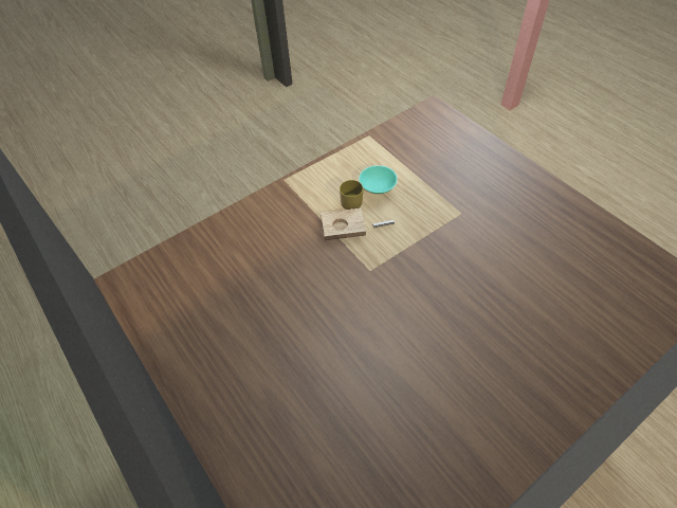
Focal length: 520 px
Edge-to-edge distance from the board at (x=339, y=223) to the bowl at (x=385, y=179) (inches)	1.8
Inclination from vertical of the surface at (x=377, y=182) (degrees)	88
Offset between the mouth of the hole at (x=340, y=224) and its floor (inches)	0.5
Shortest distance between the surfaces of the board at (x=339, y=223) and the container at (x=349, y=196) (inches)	0.3
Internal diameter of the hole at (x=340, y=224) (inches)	1.3
